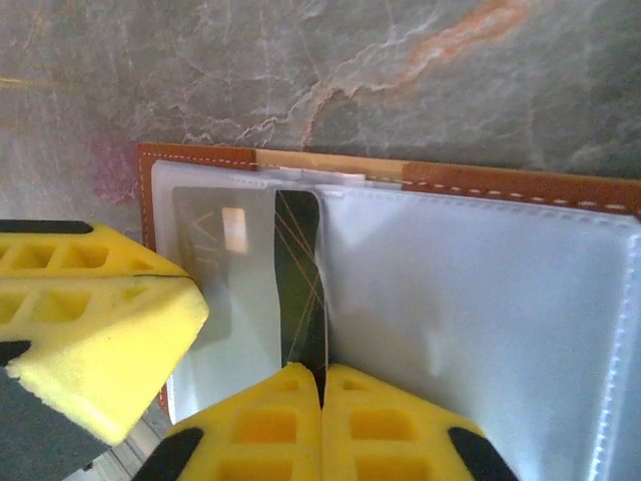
Estimate how far pixel (409, 297) lies from pixel (618, 318) in the physical scene. (Unit: millimeters) Digits only.
Answer: 32
I want to know how far pixel (173, 200) is from pixel (22, 383). (Unit: millimeters) Digits only.
Answer: 62
How far is pixel (618, 318) from where the picture was taken, in millimeters? Digits only.
Answer: 55
How far does the camera sit from pixel (299, 314), in millimeters? Digits only.
Answer: 92
How far back from the lens is pixel (173, 200), in millimeters? Digits only.
Answer: 122
What's the camera depth reading for pixel (22, 383), in millimeters? Digits only.
Answer: 75
Estimate the real-world distance between pixel (447, 333) and pixel (299, 314). (Unit: millimeters) Digits only.
Answer: 35
How far is pixel (510, 456) from me, looking through this camera, in millimeters? Digits only.
Answer: 68
